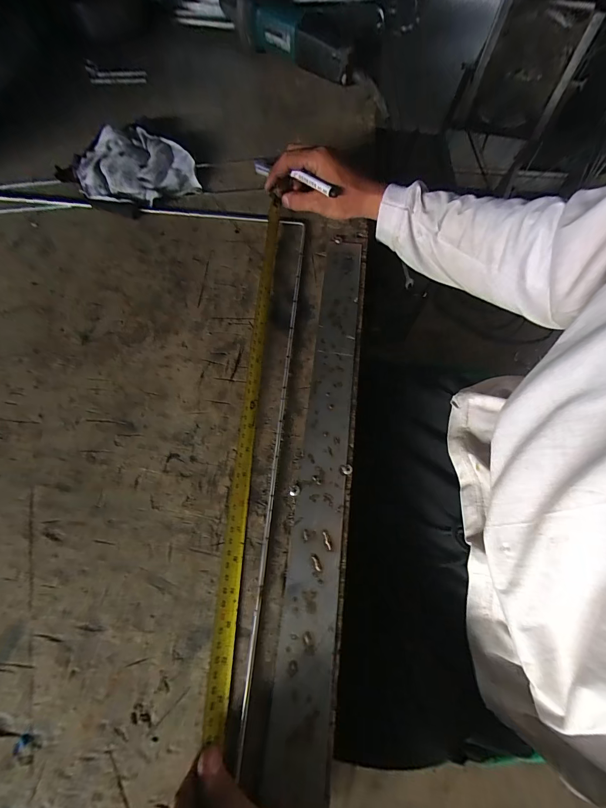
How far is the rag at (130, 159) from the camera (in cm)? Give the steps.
Opposite edges: (73, 167), (198, 178)
Real size: about 18.0 cm
Size in pixels = sqrt((198 - 73)^2 + (178 - 167)^2) = 125 px
Focal length: about 320 px
Distance = focal length * real size / size in pixels = 320 * 18.0 / 125 = 46.1 cm
